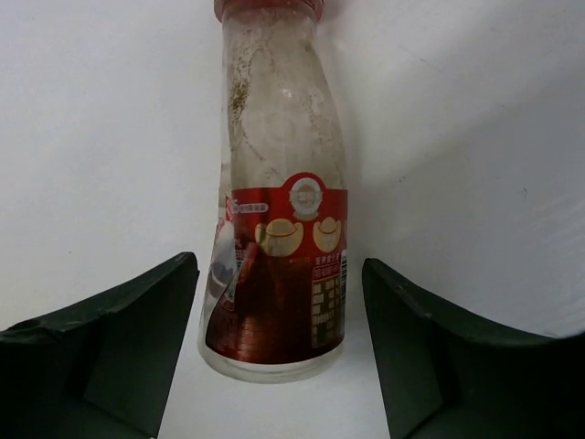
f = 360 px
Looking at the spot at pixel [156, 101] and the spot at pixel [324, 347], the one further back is the spot at pixel [156, 101].
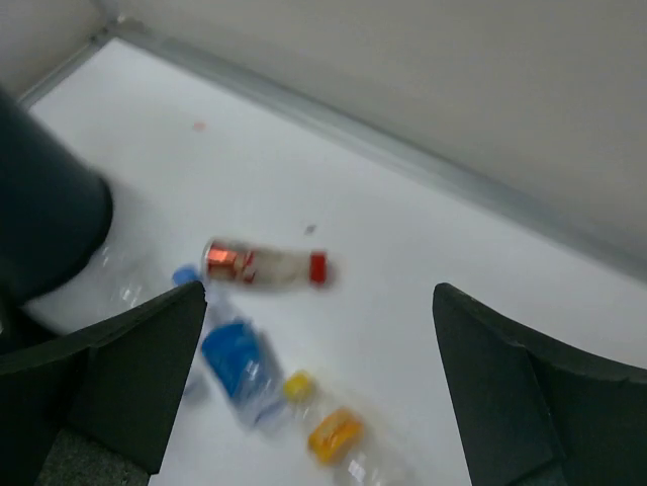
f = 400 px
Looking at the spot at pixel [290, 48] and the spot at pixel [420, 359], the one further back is the spot at pixel [290, 48].
